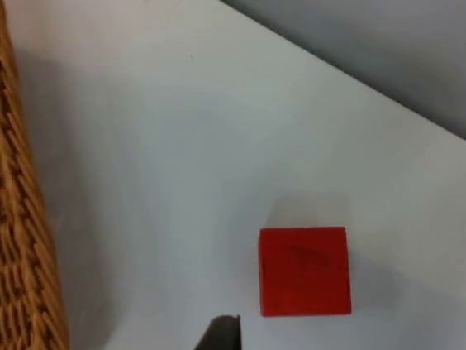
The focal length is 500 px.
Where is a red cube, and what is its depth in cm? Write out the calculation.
Location: (303, 261)
Opposite edges: (259, 272), (348, 270)
Size in pixels = √((348 − 259)² + (272 − 270)²) = 89 px
Actual size ≈ 4.9 cm
Distance = focal length × actual size ÷ size in pixels = 500 × 4.9 ÷ 89 = 27.5 cm
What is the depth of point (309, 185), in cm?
33.9
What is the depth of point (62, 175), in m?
0.34
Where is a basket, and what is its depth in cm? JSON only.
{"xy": [34, 333], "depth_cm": 24.9}
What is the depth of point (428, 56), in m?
0.35
